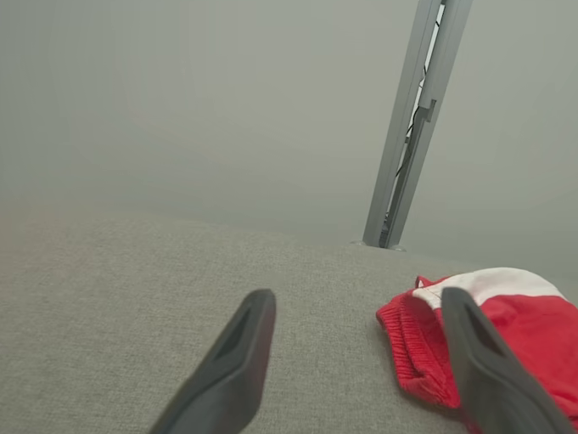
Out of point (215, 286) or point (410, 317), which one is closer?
point (410, 317)

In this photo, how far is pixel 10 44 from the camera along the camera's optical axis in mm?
689

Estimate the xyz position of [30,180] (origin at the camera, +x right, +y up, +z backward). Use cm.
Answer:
(-41.9, 5.5, -76.8)

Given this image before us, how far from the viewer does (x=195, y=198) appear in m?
0.753

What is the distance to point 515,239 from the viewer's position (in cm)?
72.3

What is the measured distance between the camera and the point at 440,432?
210mm

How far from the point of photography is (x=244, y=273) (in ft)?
1.152

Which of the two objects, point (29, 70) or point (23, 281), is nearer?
point (23, 281)

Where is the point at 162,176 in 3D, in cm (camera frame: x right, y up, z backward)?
(-20.4, 6.3, -74.3)

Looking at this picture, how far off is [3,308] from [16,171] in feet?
1.846

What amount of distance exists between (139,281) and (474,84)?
0.570 m

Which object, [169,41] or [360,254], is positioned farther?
[169,41]

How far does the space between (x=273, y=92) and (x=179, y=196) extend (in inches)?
9.35

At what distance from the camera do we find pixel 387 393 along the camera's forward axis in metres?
0.234

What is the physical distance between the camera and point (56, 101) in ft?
2.343

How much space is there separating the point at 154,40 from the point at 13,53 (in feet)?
0.684

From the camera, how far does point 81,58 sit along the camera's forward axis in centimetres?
68.7

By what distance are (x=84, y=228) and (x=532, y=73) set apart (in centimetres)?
64.3

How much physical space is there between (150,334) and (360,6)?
1.784ft

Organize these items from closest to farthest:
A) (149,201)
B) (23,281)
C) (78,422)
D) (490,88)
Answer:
(78,422)
(23,281)
(490,88)
(149,201)

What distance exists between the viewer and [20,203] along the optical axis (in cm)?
44.4

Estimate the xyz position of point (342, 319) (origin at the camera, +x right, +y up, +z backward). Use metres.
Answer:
(0.039, -0.077, -0.301)

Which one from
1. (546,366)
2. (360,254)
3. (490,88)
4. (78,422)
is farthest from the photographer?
(490,88)
